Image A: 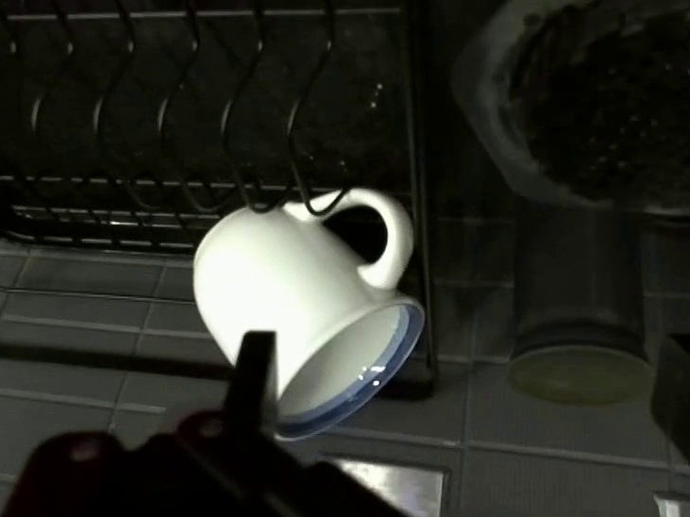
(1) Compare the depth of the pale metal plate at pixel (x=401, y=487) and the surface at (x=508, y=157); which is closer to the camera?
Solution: The surface at (x=508, y=157).
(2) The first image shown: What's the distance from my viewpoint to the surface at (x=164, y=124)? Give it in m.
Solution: ~0.336 metres.
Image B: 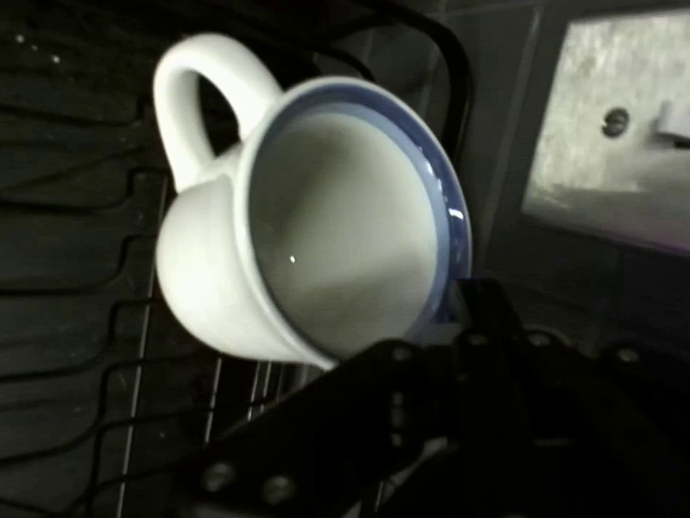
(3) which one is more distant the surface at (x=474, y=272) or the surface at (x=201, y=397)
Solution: The surface at (x=201, y=397).
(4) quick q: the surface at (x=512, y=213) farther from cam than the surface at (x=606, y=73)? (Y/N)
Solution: Y.
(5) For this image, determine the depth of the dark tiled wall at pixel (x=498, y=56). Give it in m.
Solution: ~0.190 metres.
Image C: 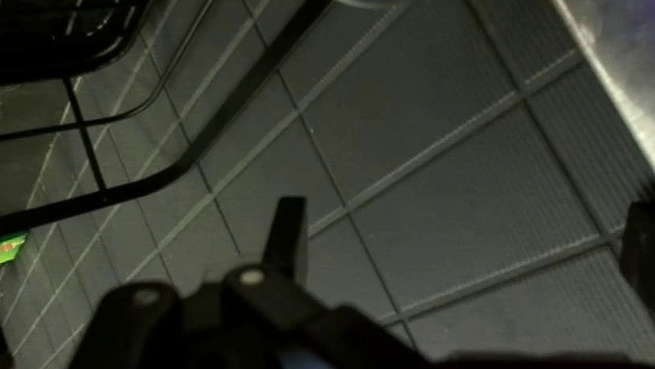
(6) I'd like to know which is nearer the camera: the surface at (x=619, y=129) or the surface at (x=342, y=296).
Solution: The surface at (x=619, y=129).
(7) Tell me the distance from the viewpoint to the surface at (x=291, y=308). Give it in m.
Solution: ~0.104 metres.
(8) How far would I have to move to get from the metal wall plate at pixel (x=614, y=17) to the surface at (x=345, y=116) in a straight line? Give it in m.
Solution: ~0.114 metres.
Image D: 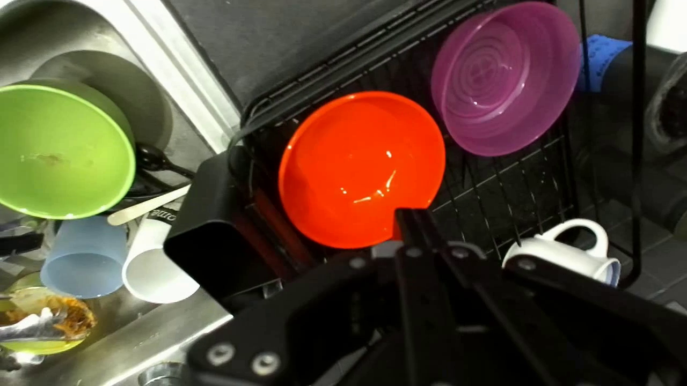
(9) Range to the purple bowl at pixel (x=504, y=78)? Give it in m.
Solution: ~0.358 metres.
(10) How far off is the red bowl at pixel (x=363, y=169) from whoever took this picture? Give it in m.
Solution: ~0.370 metres.
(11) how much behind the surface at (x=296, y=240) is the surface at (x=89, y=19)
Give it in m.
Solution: ~0.090 metres.
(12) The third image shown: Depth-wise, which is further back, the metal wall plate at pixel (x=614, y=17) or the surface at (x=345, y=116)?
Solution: The surface at (x=345, y=116).
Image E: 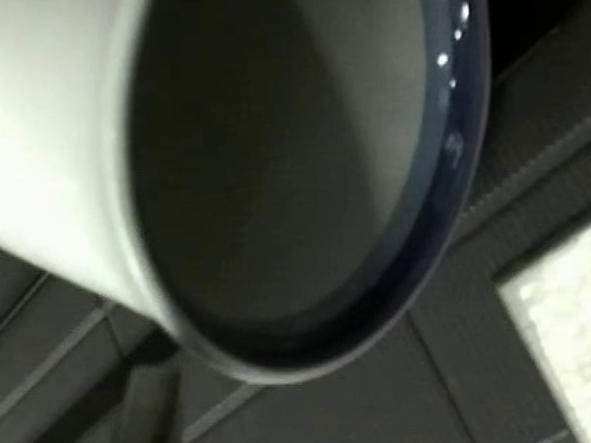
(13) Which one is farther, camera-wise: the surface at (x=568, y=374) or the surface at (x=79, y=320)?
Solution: The surface at (x=79, y=320).
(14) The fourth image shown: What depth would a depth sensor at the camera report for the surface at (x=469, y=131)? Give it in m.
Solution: ~0.355 metres.
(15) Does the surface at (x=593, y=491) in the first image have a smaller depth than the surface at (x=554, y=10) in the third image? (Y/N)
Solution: N.
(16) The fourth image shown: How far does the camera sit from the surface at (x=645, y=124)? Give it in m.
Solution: ~0.342 metres.
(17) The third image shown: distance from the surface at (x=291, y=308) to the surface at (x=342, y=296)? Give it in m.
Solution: ~0.166 metres.
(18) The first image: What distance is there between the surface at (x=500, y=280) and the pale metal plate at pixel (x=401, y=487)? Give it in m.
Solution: ~0.130 metres.
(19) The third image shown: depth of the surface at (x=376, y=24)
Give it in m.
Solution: ~0.208 metres.
